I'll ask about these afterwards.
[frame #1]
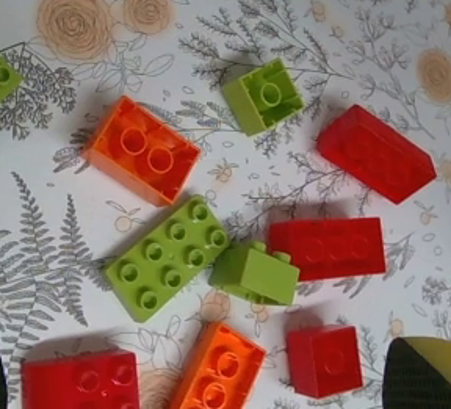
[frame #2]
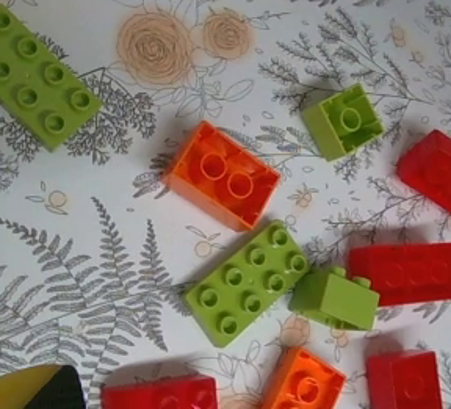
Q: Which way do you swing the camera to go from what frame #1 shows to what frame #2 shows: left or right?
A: left
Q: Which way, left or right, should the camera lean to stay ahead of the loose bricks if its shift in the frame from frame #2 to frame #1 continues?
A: left
